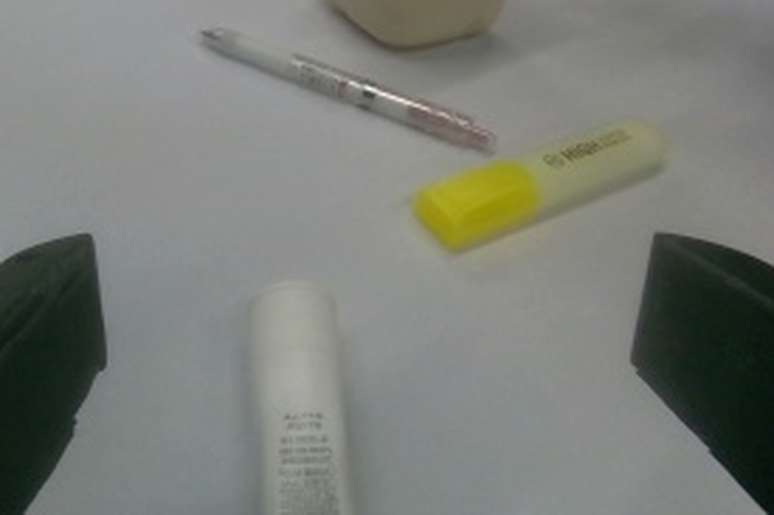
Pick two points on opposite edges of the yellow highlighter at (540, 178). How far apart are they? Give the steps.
Actual span ≈ 2.4 cm
Endpoints: (531, 152), (554, 213)
Span in pixels = √((554 − 531)² + (213 − 152)²) = 65 px
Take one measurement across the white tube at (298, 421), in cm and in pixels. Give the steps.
Actual span ≈ 1.9 cm
Endpoints: (258, 424), (342, 419)
Span in pixels = √((342 − 258)² + (424 − 419)²) = 84 px
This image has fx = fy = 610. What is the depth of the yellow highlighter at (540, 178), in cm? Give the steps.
Depth = focal length × actual span / span in pixels = 610 × 2.4 / 65 = 22.5 cm
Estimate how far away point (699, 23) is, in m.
0.373
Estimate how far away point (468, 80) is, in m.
0.297
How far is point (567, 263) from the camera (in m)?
0.214
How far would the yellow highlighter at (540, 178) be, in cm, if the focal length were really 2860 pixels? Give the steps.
Depth = focal length × actual span / span in pixels = 2860 × 2.4 / 65 = 105.6 cm
